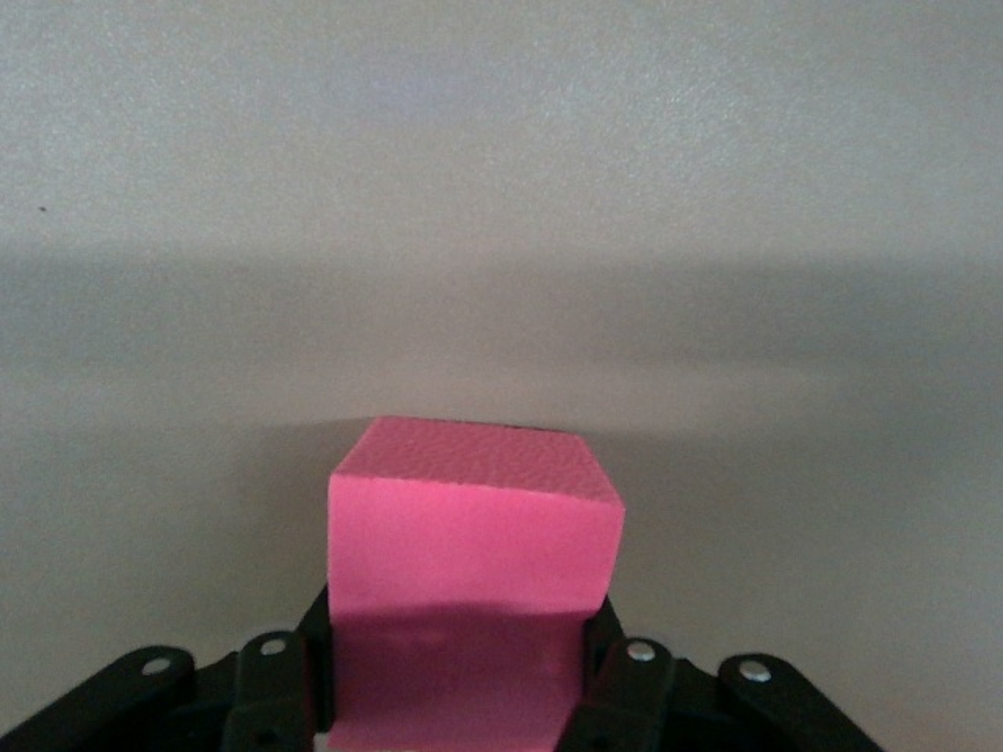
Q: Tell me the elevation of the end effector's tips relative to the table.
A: 2.3 cm.
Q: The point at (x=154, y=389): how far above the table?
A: 0.0 cm.
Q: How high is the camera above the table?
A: 16.3 cm.
